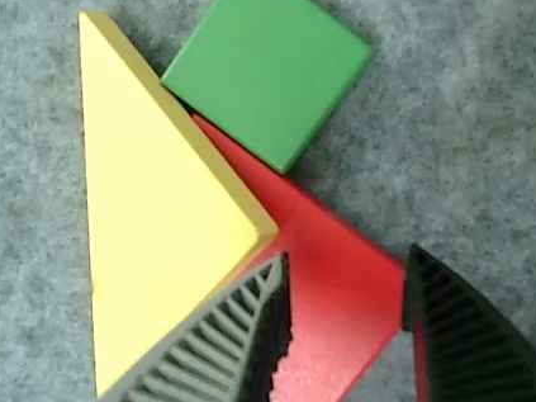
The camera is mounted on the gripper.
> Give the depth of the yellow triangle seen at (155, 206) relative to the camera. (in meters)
Around 0.128 m
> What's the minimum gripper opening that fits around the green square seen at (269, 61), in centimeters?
Around 3.6 cm
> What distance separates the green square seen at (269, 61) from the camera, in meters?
Around 0.128 m
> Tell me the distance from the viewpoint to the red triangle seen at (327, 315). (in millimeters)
Around 133 mm
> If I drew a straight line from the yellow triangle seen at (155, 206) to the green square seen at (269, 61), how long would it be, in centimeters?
Around 4.1 cm
